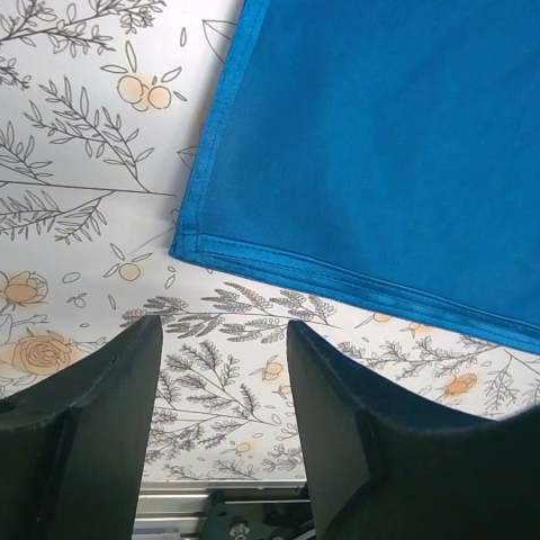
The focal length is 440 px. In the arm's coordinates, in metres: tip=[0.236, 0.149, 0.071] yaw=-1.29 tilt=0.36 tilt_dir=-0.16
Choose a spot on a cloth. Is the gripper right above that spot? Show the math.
Cloth: at (396, 160)
Where the gripper would land: (206, 260)
Gap right in the image ≈ 0.083 m
Gap up in the image ≈ 0.038 m
Image right, in the arm's axes = (cos(yaw), sin(yaw)) = (cos(-1.29), sin(-1.29)) = (0.277, -0.961)
Image up, in the arm's axes = (-sin(yaw), cos(yaw)) = (0.961, 0.277)
Move = gap right * image right + gap up * image up = 0.083 * (0.277, -0.961) + 0.038 * (0.961, 0.277) = (0.060, -0.069) m
Target = tip + move = (0.236, 0.149) + (0.060, -0.069) = (0.296, 0.080) m
Length of the move = sqrt(0.060^2 + (-0.069)^2) = 0.091 m
Lined up (within 0.02 m)? 0.091 >= 0.02, so no
